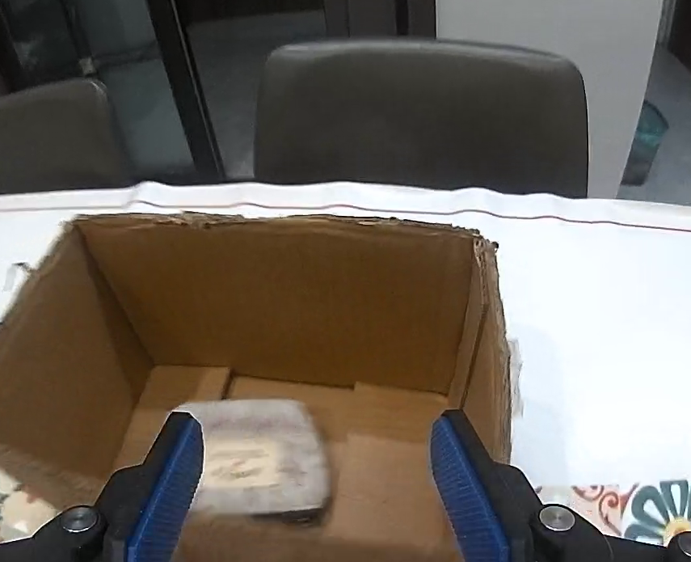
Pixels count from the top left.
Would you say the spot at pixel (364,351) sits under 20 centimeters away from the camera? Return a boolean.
false

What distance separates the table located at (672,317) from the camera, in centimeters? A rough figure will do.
That's 36 centimeters.

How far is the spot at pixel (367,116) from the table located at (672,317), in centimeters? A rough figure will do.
approx 37 centimeters

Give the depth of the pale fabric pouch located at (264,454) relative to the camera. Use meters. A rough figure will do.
The pale fabric pouch located at (264,454) sits about 0.27 meters away.

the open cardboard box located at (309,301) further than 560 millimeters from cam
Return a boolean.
false

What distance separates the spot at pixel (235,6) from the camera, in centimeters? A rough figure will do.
Approximately 288 centimeters.

